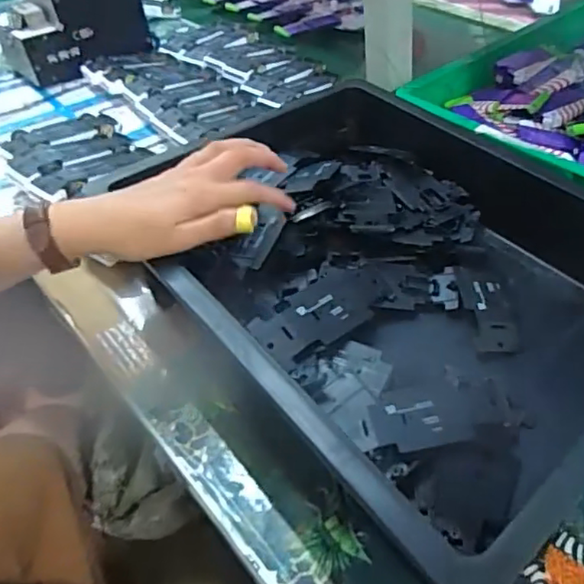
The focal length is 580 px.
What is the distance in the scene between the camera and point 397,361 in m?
0.455

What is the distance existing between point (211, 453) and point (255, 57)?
0.624 m

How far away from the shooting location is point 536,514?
0.947ft

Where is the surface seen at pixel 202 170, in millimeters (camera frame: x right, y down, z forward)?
(-67, -99, 474)

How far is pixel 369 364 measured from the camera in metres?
0.454

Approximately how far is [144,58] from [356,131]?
0.437 m

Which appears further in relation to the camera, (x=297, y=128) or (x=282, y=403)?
(x=297, y=128)

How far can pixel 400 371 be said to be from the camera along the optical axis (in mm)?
448

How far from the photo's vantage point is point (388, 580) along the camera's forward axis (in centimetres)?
37.2

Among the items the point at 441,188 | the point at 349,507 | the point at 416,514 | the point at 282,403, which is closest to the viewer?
the point at 416,514

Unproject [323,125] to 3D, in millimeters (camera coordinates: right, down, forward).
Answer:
(39, -197, 667)

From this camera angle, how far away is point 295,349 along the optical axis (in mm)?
451

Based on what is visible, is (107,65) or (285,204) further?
(107,65)

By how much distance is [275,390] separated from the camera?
0.374 metres

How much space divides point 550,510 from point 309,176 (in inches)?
14.44

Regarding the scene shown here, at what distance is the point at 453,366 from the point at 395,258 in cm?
11.9

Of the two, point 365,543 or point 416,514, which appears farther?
point 365,543

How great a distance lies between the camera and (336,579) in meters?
0.379

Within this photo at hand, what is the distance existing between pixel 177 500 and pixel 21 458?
21.3cm

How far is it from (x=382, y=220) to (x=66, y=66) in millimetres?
646

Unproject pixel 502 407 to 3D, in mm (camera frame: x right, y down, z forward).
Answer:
(152, 81, 411)

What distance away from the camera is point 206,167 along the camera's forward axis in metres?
0.475

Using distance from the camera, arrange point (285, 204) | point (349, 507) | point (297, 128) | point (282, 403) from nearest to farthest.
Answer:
point (282, 403) < point (349, 507) < point (285, 204) < point (297, 128)
